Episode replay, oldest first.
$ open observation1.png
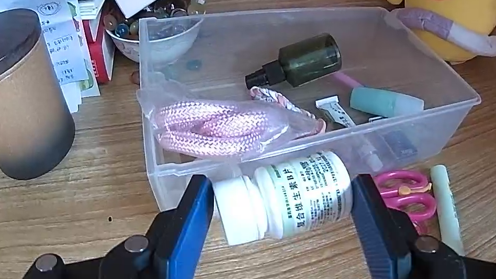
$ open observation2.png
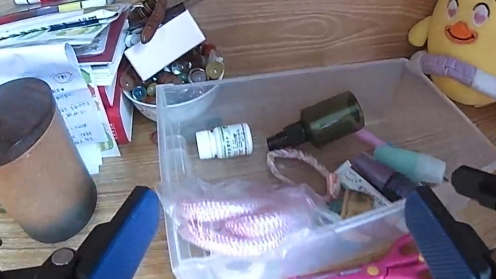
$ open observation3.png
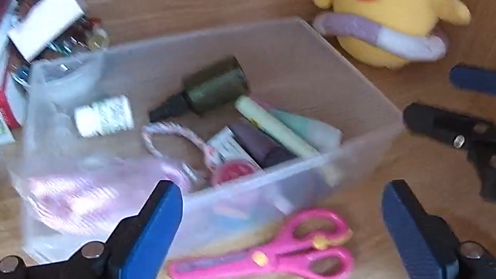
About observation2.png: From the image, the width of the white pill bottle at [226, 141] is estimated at 29mm.
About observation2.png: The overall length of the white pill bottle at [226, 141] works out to 50mm.
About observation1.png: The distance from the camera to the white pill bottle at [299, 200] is 111mm.
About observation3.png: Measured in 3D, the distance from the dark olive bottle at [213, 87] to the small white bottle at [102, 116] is 101mm.
